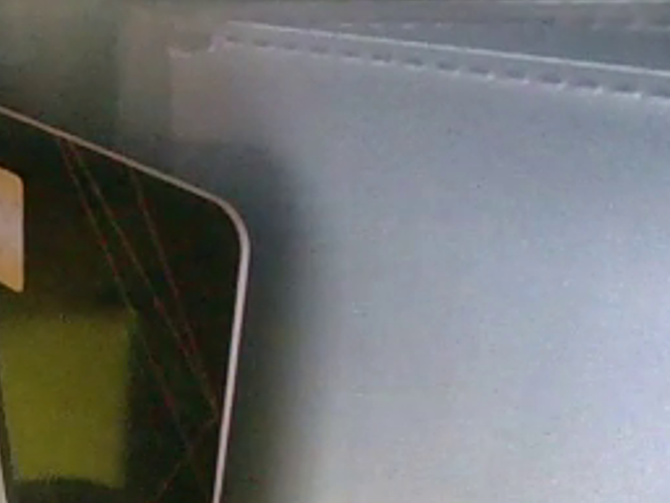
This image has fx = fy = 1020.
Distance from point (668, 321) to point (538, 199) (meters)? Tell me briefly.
In the real scene, point (538, 199) and point (668, 321) are separated by 0.013 m, point to point.
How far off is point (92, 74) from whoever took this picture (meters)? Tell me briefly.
Seen from the camera, point (92, 74) lies at a depth of 0.084 m.
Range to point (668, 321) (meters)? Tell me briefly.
From the viewpoint of this photo, point (668, 321) is 0.077 m away.
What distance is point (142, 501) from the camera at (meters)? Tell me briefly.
Point (142, 501) sits 0.088 m from the camera.
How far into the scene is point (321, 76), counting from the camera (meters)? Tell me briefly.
From where the picture was taken, point (321, 76) is about 0.078 m away.
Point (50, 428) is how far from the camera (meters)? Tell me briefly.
Relative to the camera, point (50, 428) sits at a depth of 0.091 m.
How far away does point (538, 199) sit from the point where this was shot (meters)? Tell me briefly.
Along the camera's viewing axis, point (538, 199) is 0.077 m out.
